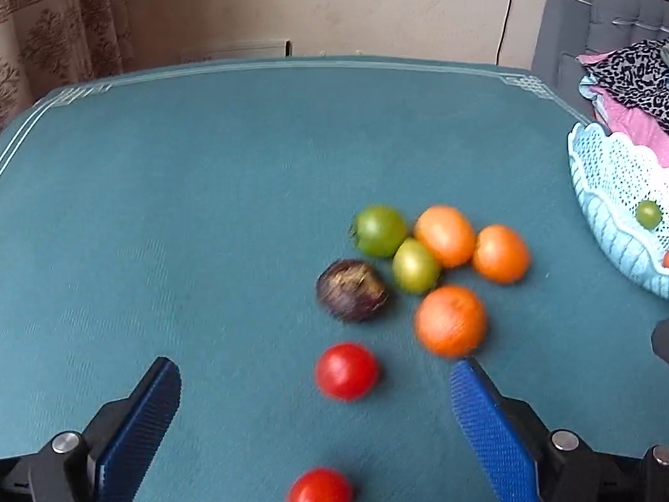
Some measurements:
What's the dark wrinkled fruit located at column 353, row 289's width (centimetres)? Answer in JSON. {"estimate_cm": 3.8}
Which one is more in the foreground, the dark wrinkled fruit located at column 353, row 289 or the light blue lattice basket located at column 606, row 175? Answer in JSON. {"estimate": "dark wrinkled fruit"}
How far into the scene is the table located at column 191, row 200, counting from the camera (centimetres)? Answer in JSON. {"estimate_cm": 27.8}
